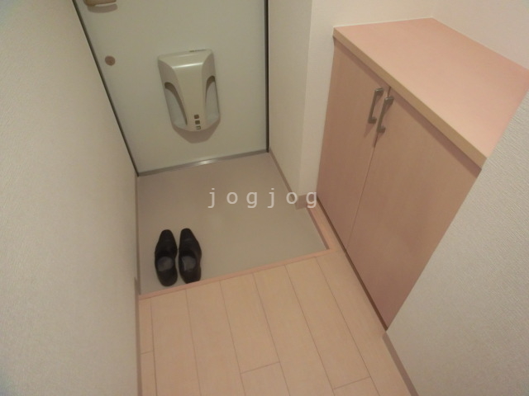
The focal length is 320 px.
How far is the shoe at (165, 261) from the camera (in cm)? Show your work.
Opposite edges: (165, 229), (166, 287)
Physical size across the view ≈ 27.0 cm
Size in pixels = sqrt((166 - 165)^2 + (287 - 229)^2) = 58 px
Distance from the camera = focal length * physical size / size in pixels = 320 * 27.0 / 58 = 149.0 cm
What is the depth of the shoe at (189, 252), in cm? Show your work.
Opposite edges: (189, 228), (188, 283)
Physical size across the view ≈ 25.8 cm
Size in pixels = sqrt((189 - 188)^2 + (283 - 228)^2) = 55 px
Distance from the camera = focal length * physical size / size in pixels = 320 * 25.8 / 55 = 150.1 cm
